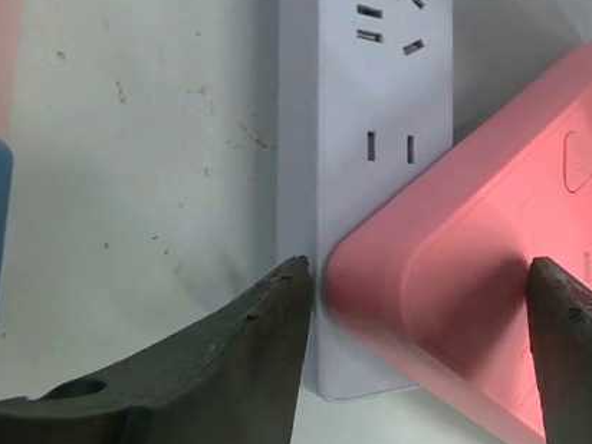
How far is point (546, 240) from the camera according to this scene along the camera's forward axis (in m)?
0.151

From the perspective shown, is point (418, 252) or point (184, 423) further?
point (418, 252)

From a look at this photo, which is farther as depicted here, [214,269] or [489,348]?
[214,269]

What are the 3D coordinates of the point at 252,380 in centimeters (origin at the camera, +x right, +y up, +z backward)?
(-0.6, -2.5, -10.4)

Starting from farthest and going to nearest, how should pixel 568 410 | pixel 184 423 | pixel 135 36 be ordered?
1. pixel 135 36
2. pixel 568 410
3. pixel 184 423

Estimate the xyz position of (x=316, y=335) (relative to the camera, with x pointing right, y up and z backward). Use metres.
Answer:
(0.006, -0.027, -0.153)

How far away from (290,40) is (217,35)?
0.100 feet

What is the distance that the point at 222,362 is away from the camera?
3.59 inches

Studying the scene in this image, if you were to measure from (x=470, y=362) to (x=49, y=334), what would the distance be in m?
0.113

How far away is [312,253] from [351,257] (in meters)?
0.014

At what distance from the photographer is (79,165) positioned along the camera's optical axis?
18.2 centimetres

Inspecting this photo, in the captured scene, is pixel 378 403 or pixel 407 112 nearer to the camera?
pixel 407 112

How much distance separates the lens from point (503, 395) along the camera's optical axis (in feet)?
0.468

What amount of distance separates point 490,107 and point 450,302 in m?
0.091

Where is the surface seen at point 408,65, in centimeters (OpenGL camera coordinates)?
(3.1, 4.3, -16.4)

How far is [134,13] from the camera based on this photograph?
0.603 feet

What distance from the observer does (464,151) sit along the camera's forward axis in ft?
0.526

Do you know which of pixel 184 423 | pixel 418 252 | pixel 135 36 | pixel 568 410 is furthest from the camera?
pixel 135 36

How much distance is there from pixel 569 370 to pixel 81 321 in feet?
0.432

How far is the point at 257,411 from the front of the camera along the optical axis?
0.353ft

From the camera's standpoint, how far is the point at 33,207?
0.181m

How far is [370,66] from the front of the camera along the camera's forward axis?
159 millimetres

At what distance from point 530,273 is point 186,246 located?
9.8 centimetres
